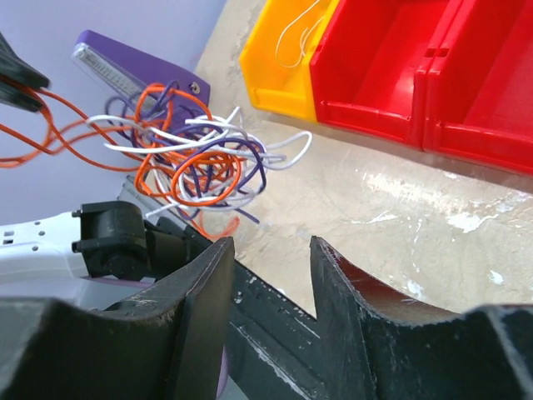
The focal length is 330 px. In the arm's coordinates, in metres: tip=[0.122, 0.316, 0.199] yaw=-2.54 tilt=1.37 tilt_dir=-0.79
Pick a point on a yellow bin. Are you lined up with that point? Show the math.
Yellow bin: pixel (283, 51)
Going straight down, the gripper lands at: (413, 294)
Offset right in the image ≈ -0.095 m
Offset up in the image ≈ 0.313 m
Image right, in the arm's axes = (cos(yaw), sin(yaw)) = (cos(-2.54), sin(-2.54)) = (-0.824, -0.566)
Image up, in the arm's axes = (-sin(yaw), cos(yaw)) = (0.566, -0.824)
Move = offset right · image right + offset up · image up = -0.095 · (-0.824, -0.566) + 0.313 · (0.566, -0.824) = (0.255, -0.204) m
New position = tip + move = (0.122, 0.316) + (0.255, -0.204) = (0.377, 0.112) m
Distance to move = √(0.255² + (-0.204)²) = 0.327 m
Lined up (within 0.02 m)? 0.327 ≥ 0.02, so no
